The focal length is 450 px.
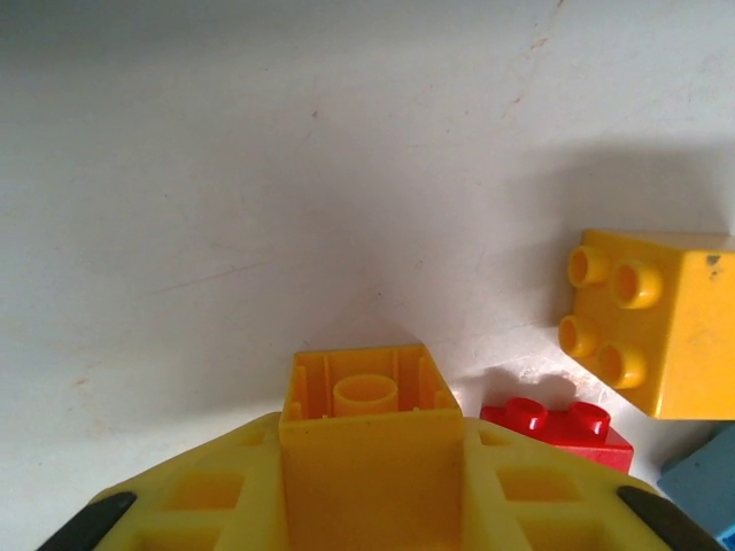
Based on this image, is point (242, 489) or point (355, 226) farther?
point (355, 226)

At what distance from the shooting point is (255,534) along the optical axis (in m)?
0.055

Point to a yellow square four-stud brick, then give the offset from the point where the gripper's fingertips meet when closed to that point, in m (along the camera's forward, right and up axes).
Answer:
[643, 320], offset (-0.010, 0.050, 0.026)

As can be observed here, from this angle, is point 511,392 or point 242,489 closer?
point 242,489

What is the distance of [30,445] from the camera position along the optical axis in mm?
106

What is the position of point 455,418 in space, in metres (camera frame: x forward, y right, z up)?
(0.078, 0.015, -0.025)

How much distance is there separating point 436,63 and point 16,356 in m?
0.113

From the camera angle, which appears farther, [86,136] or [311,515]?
[86,136]

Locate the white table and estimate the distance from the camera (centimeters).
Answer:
(230, 172), 9.6 centimeters

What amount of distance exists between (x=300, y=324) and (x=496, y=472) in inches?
2.10

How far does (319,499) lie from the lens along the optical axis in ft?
0.258

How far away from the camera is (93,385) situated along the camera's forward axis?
0.340 feet

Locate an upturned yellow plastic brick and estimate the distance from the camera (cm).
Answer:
(365, 396), 9.2 cm

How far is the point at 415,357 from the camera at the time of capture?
0.104 meters

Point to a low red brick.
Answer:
(557,431)

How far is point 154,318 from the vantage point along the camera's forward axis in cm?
10.1

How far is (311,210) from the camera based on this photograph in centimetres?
9.9

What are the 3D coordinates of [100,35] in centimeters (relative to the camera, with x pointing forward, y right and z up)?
(8.8, -5.3, 4.7)

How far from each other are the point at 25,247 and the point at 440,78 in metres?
0.096

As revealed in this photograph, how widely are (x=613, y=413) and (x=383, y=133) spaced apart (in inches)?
3.64

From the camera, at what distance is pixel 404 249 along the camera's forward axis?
0.337ft
